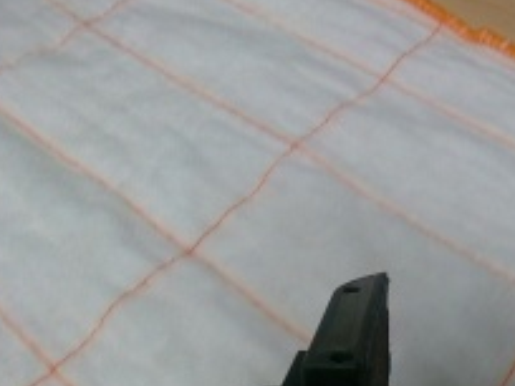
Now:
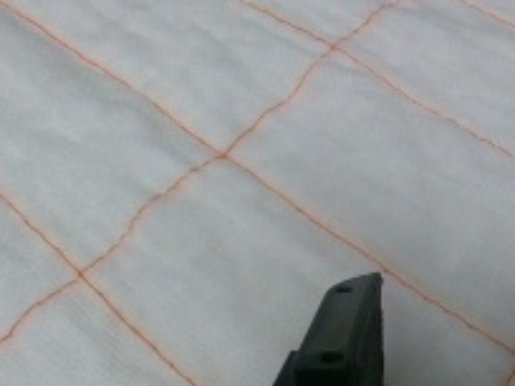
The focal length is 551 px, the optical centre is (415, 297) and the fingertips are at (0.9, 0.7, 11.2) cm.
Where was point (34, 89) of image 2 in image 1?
[18, 192]
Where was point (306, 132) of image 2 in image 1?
[266, 229]
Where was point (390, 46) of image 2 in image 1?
[347, 144]
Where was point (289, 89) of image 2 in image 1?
[252, 187]
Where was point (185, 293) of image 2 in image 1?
out of view
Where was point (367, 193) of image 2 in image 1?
[319, 288]
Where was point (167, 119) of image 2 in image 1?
[139, 219]
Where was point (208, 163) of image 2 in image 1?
[175, 261]
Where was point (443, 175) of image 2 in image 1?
[390, 269]
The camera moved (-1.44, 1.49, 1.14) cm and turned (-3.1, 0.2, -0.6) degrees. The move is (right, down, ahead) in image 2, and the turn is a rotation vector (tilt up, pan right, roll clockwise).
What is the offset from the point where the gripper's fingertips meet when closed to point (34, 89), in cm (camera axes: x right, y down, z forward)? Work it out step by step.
Same point in image 1: (18, 192)
Lens distortion: small
With the camera's turn undone = (18, 192) rotated by (3.1, -0.2, 0.6) degrees = (12, 156)
Shift in y = 156 - 89 = 67 px
Pixels from centre = 156 - 297 = -141 px
Depth = (focal length * move down - pixels from centre * move ahead) / shift = (551 * 1.49 - (-141) * 1.14) / 67 = (820.99 - (-160.74)) / 67 = 981.73 / 67 = 14.7 cm
Right of the camera = (x - centre x) * depth / focal length = (34 - 415) * 14.7 / 551 = -10.2 cm
Down from the camera = (y - centre y) * depth / focal length = (89 - 297) * 14.7 / 551 = -5.5 cm
From the fingertips = (right, down, depth) - fingertips = (-10.2, -5.5, 14.7) - (0.9, 0.7, 11.2) = (-11.1, -6.2, 3.5) cm
Between the fingers? no
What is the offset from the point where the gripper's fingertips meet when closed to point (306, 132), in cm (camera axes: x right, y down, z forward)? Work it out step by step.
Same point in image 1: (266, 229)
Lens distortion: small
With the camera's turn undone = (266, 229) rotated by (3.1, -0.2, 0.6) degrees = (264, 197)
Shift in y = 197 - 132 = 65 px
Pixels from centre = 197 - 297 = -100 px
Depth = (focal length * move down - pixels from centre * move ahead) / shift = (551 * 1.49 - (-100) * 1.14) / 65 = (820.99 - (-114)) / 65 = 934.99 / 65 = 14.4 cm
Right of the camera = (x - centre x) * depth / focal length = (306 - 415) * 14.4 / 551 = -2.8 cm
Down from the camera = (y - centre y) * depth / focal length = (132 - 297) * 14.4 / 551 = -4.3 cm
From the fingertips = (right, down, depth) - fingertips = (-2.8, -4.3, 14.4) - (0.9, 0.7, 11.2) = (-3.7, -5.0, 3.2) cm
Between the fingers? no
